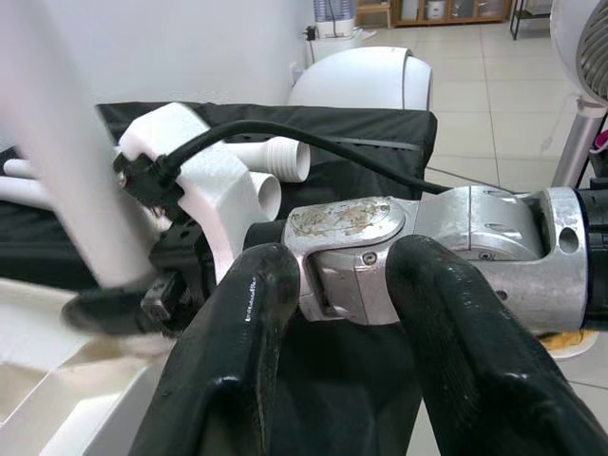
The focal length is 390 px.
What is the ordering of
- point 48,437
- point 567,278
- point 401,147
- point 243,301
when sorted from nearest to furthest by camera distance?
point 243,301 → point 567,278 → point 48,437 → point 401,147

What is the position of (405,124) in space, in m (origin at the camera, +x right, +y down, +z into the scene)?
(0.118, -0.122, 0.462)

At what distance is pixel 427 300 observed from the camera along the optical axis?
0.246 feet

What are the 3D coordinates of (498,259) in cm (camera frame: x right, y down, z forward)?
(7.5, 1.3, 15.0)

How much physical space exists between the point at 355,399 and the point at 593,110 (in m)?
0.566

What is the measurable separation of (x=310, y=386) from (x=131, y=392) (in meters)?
0.100

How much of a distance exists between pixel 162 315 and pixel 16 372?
0.386 feet

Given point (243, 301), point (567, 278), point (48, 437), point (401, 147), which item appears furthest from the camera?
point (401, 147)

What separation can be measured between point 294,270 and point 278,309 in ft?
0.070

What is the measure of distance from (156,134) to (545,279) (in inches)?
6.50

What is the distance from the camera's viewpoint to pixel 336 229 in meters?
0.169

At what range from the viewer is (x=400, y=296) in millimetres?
93

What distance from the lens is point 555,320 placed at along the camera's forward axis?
0.149 meters

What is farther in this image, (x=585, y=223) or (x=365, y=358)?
(x=365, y=358)

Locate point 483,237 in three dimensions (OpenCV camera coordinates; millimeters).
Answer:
(68, 4, 148)

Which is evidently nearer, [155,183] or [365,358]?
[155,183]

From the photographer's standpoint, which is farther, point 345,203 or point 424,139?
point 424,139

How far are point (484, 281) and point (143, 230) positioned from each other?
0.167 m

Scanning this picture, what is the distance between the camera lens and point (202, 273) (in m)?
0.181

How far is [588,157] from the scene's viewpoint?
0.655m

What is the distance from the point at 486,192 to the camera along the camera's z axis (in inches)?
6.50

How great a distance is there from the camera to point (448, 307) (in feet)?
0.220

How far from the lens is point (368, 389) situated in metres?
0.231
